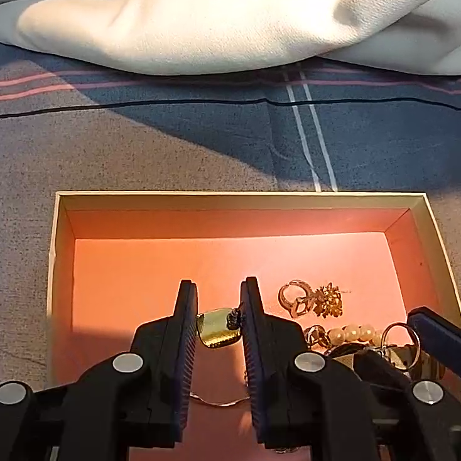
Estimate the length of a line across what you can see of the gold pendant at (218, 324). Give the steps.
Real span: about 1.3 cm
Endpoints: (214, 309), (224, 347)
Span in the image = sqrt((224 - 214)^2 + (347 - 309)^2) = 39 px
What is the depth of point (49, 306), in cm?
13.8
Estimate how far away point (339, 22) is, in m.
0.141
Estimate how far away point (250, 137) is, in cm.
25.9
